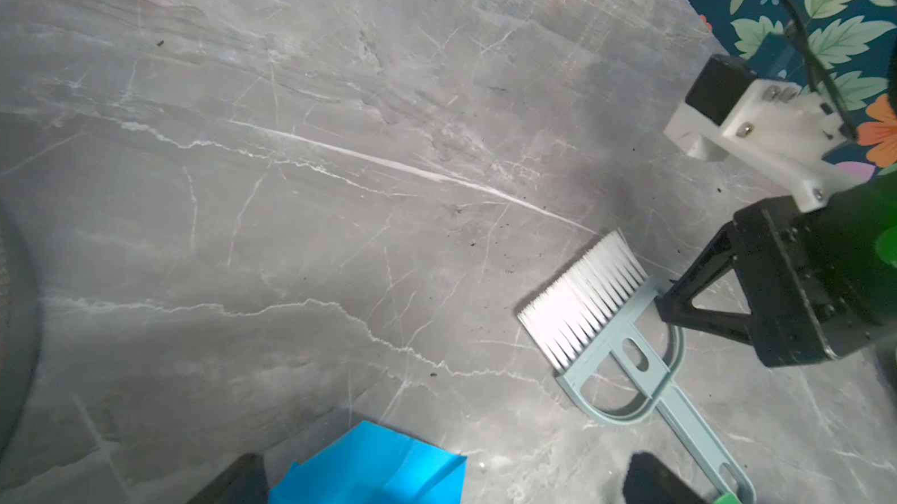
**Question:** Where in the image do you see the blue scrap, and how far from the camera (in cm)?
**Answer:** (357, 498), 15.8 cm

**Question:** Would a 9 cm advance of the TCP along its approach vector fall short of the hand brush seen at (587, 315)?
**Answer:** Yes

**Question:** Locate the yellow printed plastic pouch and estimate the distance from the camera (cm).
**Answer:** I don't see a yellow printed plastic pouch.

